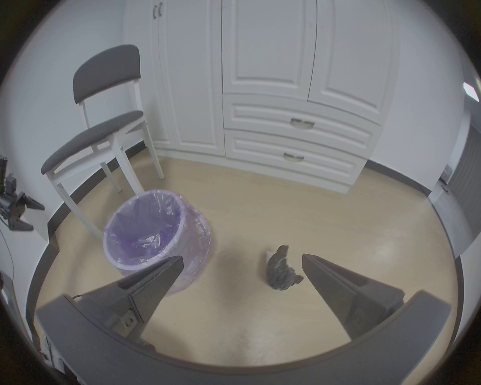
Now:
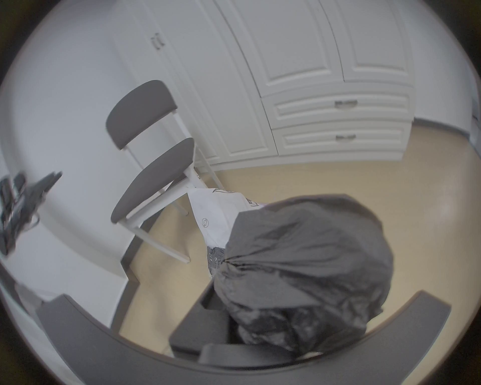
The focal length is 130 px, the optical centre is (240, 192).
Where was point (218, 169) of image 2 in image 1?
[166, 155]
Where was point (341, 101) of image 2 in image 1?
[299, 120]
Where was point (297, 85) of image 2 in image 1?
[260, 91]
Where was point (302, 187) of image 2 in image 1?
[236, 193]
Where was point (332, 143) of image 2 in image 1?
[279, 159]
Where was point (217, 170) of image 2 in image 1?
[165, 155]
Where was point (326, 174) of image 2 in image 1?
[265, 187]
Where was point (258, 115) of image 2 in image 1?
[215, 110]
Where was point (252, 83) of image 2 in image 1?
[219, 77]
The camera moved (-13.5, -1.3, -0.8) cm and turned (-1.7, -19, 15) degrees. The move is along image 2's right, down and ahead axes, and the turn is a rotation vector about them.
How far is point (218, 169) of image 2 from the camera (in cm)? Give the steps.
Match in image 1: (166, 155)
Lens distortion: too large to triangulate
Estimated depth: about 113.0 cm
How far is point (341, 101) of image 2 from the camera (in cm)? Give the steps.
Match in image 1: (299, 120)
Lens distortion: too large to triangulate
Estimated depth: about 41.5 cm
